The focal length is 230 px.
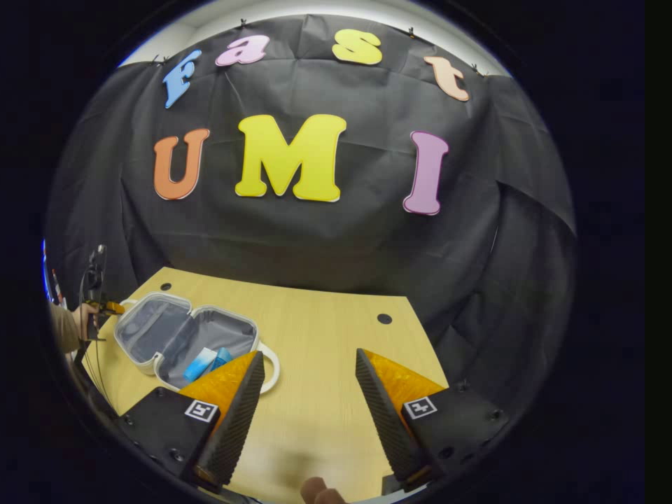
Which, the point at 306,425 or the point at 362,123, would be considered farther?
the point at 362,123

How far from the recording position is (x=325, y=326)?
649mm

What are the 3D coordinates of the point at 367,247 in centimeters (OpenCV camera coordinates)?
(11.0, -2.0, 78.3)

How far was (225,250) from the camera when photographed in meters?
0.783

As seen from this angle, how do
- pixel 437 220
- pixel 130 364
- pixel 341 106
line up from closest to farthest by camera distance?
pixel 130 364 < pixel 341 106 < pixel 437 220

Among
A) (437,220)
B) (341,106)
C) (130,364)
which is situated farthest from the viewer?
(437,220)

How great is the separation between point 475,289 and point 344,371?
75.3 centimetres

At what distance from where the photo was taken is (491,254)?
82.9 centimetres

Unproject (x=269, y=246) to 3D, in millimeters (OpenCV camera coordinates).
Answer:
(-231, -25, 780)

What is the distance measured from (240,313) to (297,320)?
0.182m

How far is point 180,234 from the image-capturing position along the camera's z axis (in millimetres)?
749

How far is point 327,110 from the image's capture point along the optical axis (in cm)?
58.8

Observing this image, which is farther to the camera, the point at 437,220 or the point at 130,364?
the point at 437,220

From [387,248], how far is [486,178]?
50.4cm

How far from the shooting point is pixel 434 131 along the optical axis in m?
0.610

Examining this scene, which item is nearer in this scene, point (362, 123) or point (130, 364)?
point (130, 364)

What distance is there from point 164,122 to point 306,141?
582 millimetres

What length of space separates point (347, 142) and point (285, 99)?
25.8 centimetres

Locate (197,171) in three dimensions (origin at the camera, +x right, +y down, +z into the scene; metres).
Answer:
(-0.472, -0.341, 0.658)

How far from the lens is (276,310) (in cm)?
69.1

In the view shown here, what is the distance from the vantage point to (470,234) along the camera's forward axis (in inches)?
30.21

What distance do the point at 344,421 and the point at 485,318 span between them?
846 mm

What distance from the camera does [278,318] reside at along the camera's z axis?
654mm
